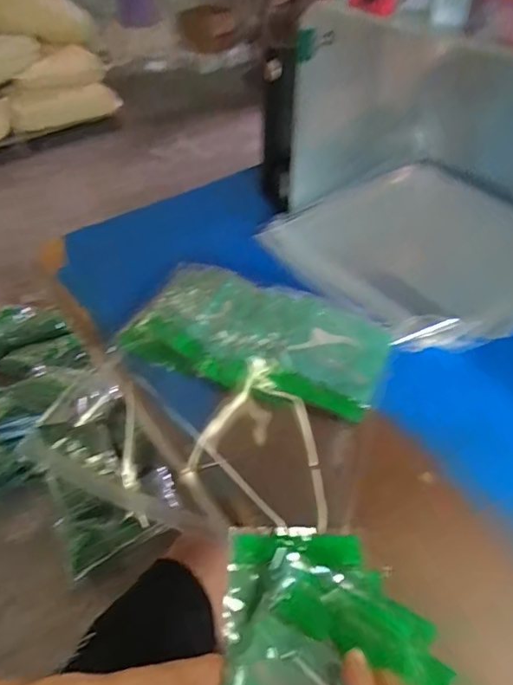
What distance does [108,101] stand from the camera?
212.6 cm

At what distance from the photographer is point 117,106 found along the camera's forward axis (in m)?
2.143

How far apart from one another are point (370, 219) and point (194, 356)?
0.426 m

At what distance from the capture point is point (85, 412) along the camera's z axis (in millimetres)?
1237

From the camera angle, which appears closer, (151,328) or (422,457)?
(422,457)

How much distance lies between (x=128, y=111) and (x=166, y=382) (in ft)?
6.688

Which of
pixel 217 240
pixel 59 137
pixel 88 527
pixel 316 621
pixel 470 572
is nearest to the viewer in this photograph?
pixel 316 621

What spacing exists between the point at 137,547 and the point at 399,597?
858mm

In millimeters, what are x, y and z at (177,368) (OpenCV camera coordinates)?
(-88, 29, 545)

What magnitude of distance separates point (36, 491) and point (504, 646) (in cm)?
115.0

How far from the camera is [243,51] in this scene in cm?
226.6

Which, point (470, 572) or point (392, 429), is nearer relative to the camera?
point (470, 572)

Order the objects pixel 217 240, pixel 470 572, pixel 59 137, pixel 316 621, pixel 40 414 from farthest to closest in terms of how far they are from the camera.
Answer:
pixel 59 137
pixel 40 414
pixel 217 240
pixel 470 572
pixel 316 621

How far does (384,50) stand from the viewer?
63.3cm

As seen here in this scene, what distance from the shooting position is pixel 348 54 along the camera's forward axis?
604 millimetres

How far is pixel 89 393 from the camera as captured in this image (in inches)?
47.56

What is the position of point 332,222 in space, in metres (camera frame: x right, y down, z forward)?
(0.118, -0.187, 0.765)

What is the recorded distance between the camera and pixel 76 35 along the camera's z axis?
2302mm

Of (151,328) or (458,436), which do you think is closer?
(458,436)

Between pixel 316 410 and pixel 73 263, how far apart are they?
1.742 feet

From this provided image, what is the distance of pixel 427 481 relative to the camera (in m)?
0.450

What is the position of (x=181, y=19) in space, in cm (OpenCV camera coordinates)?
(-30.2, -130.4, 199.0)

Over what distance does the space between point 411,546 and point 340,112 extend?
0.550 metres
